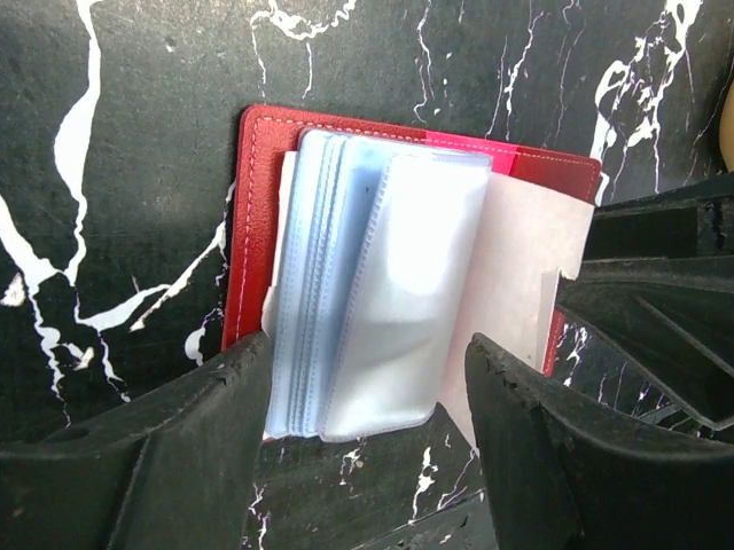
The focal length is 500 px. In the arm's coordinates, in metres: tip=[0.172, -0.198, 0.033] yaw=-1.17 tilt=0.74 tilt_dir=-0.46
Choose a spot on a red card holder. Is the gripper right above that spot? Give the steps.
Red card holder: at (563, 172)
Going straight down, the gripper lands at: (362, 336)
Error right in the image: about 0.099 m
Error up in the image: about 0.037 m
Image right, in the arm's axes = (cos(yaw), sin(yaw)) = (cos(-1.17), sin(-1.17)) = (0.390, -0.921)
Image up, in the arm's axes = (-sin(yaw), cos(yaw)) = (0.921, 0.390)
Move = error right * image right + error up * image up = 0.099 * (0.390, -0.921) + 0.037 * (0.921, 0.390) = (0.073, -0.077) m
Target = tip + move = (0.172, -0.198) + (0.073, -0.077) = (0.245, -0.275) m
Length of the move = sqrt(0.073^2 + (-0.077)^2) = 0.106 m
Lined up (within 0.02 m)? 0.106 >= 0.02, so no
